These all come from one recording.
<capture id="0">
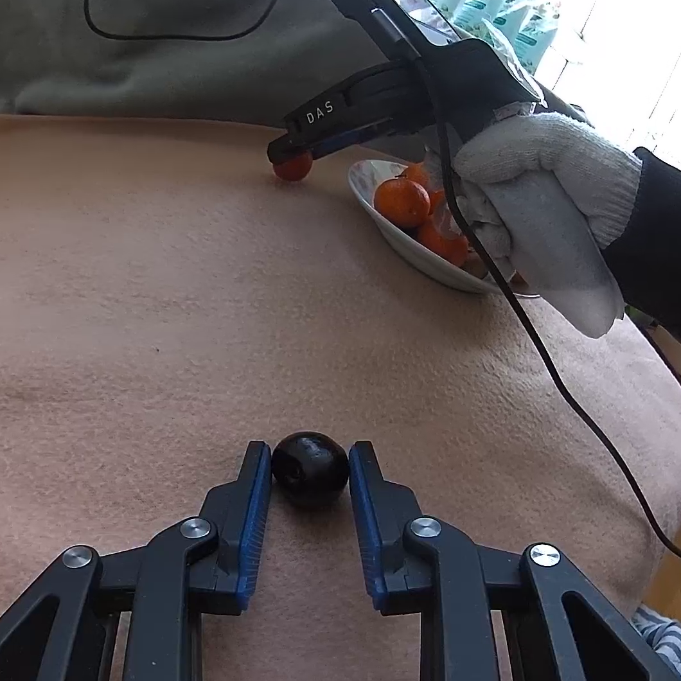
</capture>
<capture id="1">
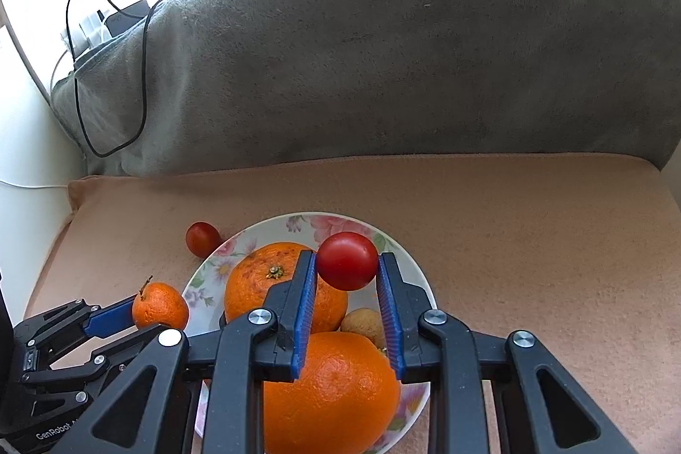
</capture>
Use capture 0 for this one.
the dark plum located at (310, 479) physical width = 24 mm
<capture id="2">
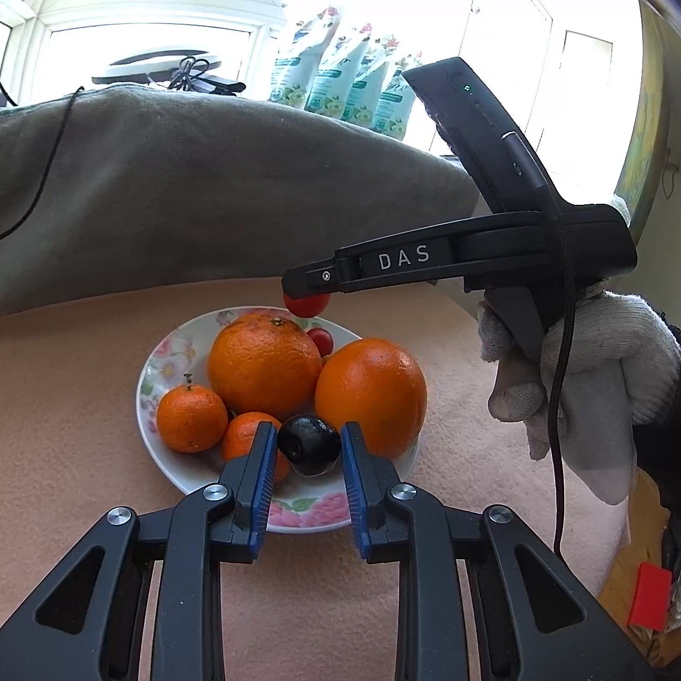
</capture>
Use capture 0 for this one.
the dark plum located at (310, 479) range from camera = 116 mm
